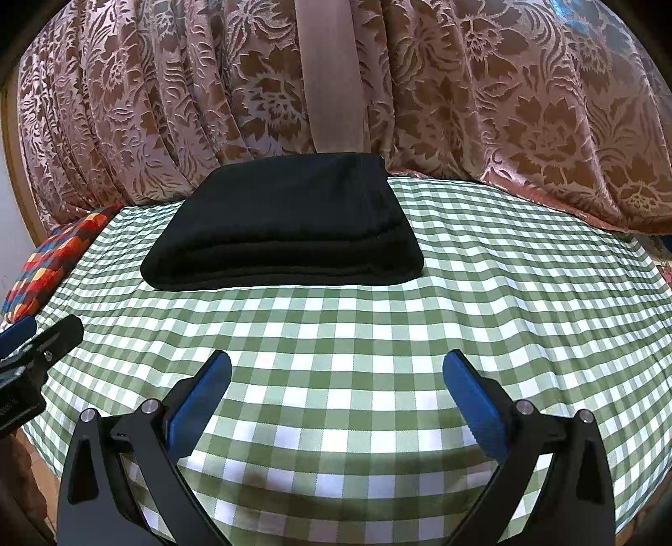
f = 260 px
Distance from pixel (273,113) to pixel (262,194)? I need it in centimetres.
21.6 centimetres
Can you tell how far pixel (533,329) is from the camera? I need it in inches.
7.0 inches
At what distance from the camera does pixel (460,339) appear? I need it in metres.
0.184 metres
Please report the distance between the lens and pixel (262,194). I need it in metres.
0.279 metres
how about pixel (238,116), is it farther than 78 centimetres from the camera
no
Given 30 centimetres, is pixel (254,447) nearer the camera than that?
yes
